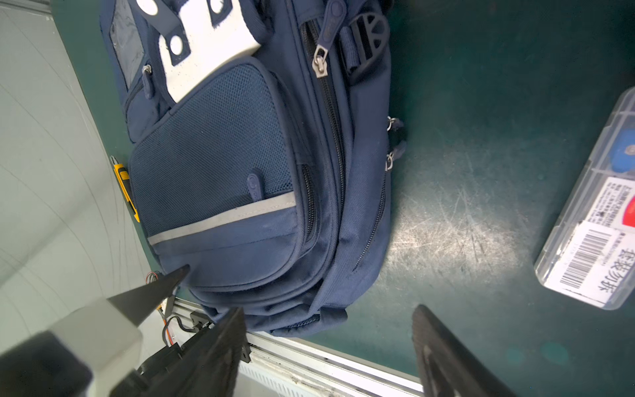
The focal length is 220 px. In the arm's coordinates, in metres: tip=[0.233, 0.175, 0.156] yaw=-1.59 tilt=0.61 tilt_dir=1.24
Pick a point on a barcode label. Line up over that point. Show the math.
Barcode label: at (590, 227)
Going straight down, the gripper lands at: (408, 210)
Offset right in the image: about 0.112 m
Offset up in the image: about 0.016 m (measured parallel to the ground, though from here the point appears below the landing spot)
Image right, in the arm's axes = (cos(yaw), sin(yaw)) = (cos(-1.59), sin(-1.59)) = (-0.019, -1.000)
Image up, in the arm's axes = (-sin(yaw), cos(yaw)) = (1.000, -0.019)
Move = offset right * image right + offset up * image up = 0.112 * (-0.019, -1.000) + 0.016 * (1.000, -0.019) = (0.014, -0.112) m
New position = tip + move = (0.233, 0.175) + (0.014, -0.112) = (0.247, 0.063) m
Distance to move = sqrt(0.014^2 + (-0.112)^2) = 0.113 m
Already lined up (within 0.02 m)? 0.113 >= 0.02, so no
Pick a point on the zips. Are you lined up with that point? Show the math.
Zips: at (321, 61)
Going straight down, the gripper lands at: (408, 210)
Offset right in the image: about -0.047 m
Offset up in the image: about 0.109 m
Image right, in the arm's axes = (cos(yaw), sin(yaw)) = (cos(-1.59), sin(-1.59)) = (-0.019, -1.000)
Image up, in the arm's axes = (-sin(yaw), cos(yaw)) = (1.000, -0.019)
Move = offset right * image right + offset up * image up = -0.047 * (-0.019, -1.000) + 0.109 * (1.000, -0.019) = (0.110, 0.045) m
New position = tip + move = (0.233, 0.175) + (0.110, 0.045) = (0.343, 0.220) m
Distance to move = sqrt(0.110^2 + 0.045^2) = 0.119 m
Lined up (within 0.02 m)? 0.119 >= 0.02, so no
